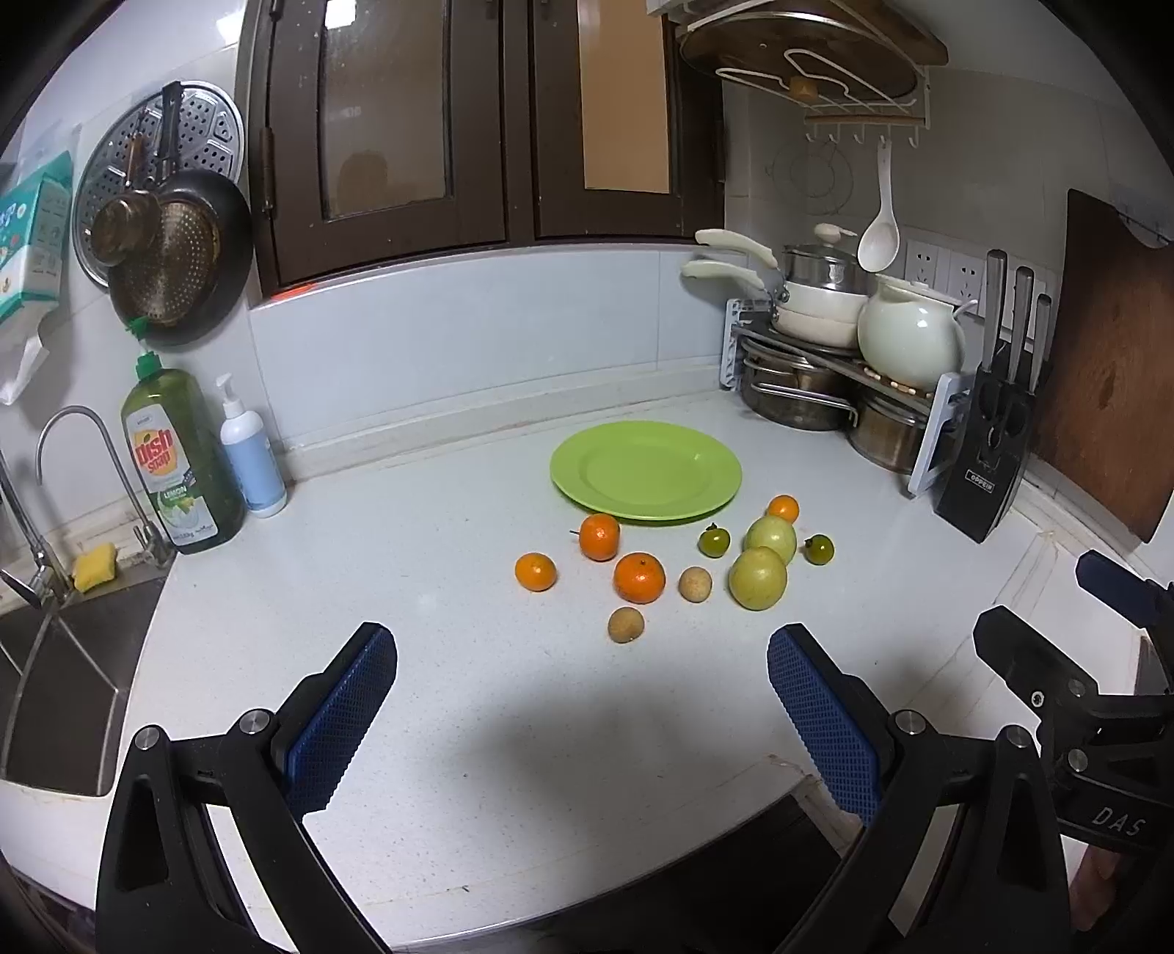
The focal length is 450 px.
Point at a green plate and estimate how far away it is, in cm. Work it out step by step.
Position in the image: (646, 470)
Edges: (550, 461), (740, 484)
Size in pixels = √((740 − 550)² + (484 − 461)²) = 191 px
Actual size ≈ 22.2 cm
Distance = focal length × actual size / size in pixels = 450 × 22.2 / 191 = 52.3 cm
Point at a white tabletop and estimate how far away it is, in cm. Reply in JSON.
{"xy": [441, 734], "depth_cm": 26.6}
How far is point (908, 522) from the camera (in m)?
0.44
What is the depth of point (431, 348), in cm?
56.7
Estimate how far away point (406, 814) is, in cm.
21.4
